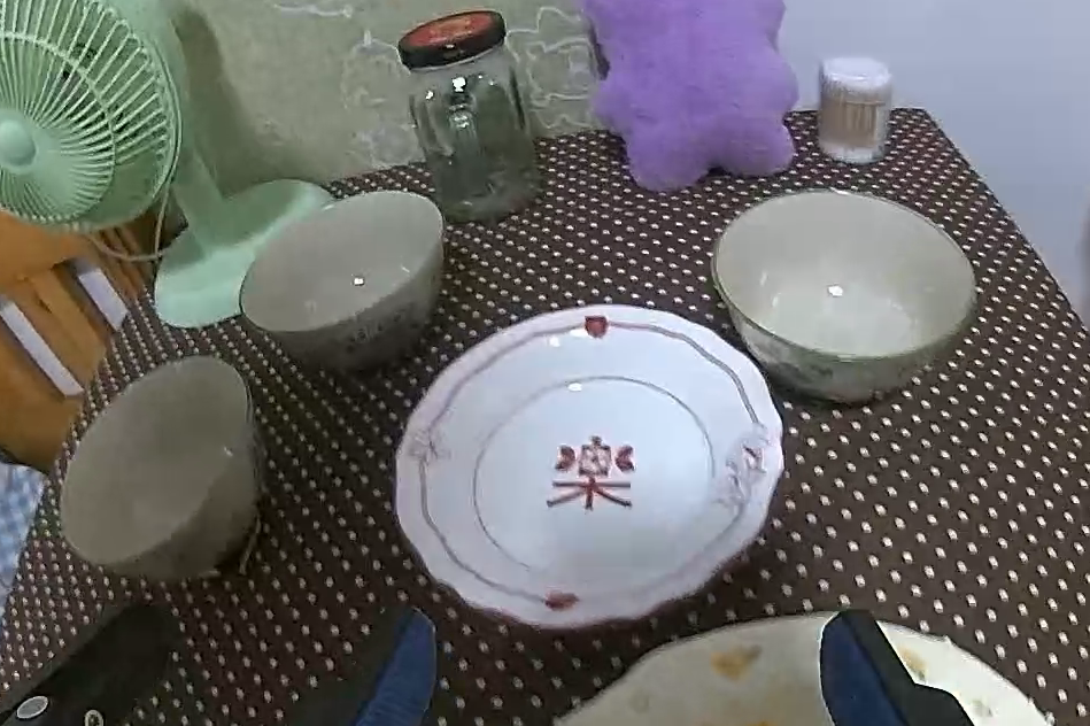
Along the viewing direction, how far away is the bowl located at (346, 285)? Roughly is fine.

410 mm

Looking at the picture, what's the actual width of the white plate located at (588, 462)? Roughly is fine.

175 mm

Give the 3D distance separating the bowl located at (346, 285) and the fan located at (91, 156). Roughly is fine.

191 mm

